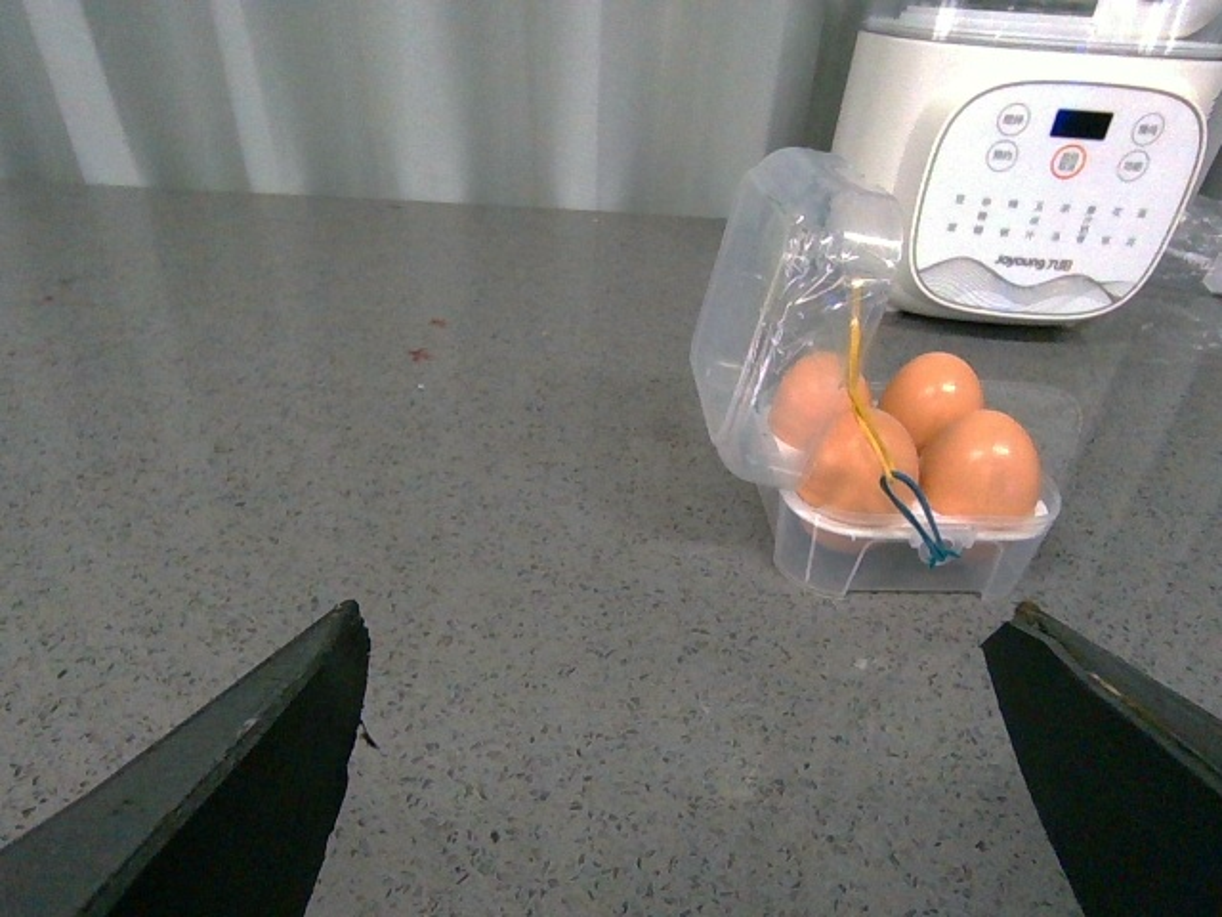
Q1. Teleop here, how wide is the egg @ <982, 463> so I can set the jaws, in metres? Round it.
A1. 0.04 m

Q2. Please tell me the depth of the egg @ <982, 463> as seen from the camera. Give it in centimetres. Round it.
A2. 25 cm

